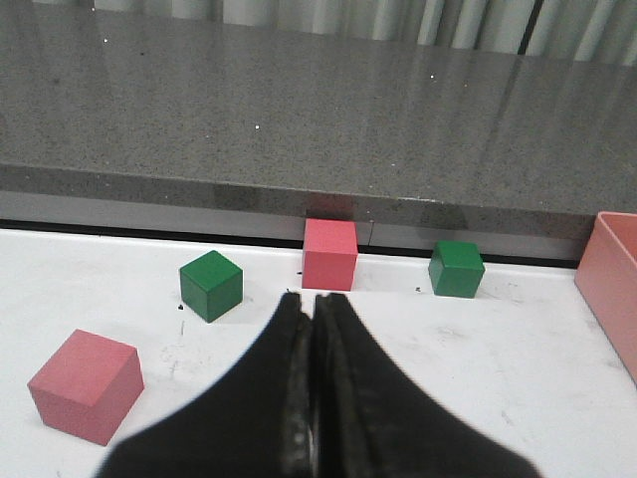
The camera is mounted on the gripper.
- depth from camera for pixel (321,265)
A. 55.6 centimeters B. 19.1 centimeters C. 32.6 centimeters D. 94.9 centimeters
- A. 55.6 centimeters
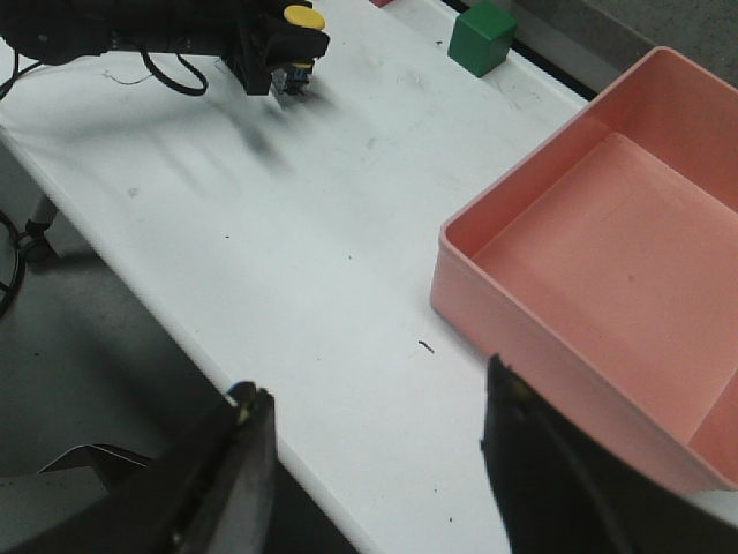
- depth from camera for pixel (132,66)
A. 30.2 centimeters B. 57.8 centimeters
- B. 57.8 centimeters
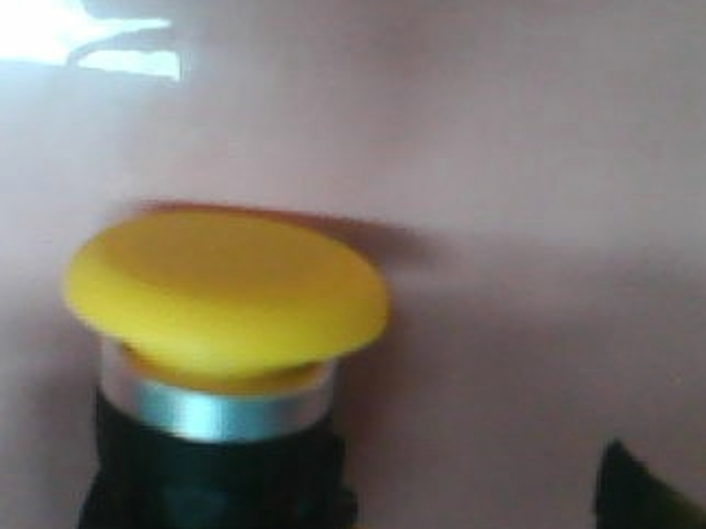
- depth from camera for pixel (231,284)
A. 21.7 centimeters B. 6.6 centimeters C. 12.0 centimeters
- C. 12.0 centimeters
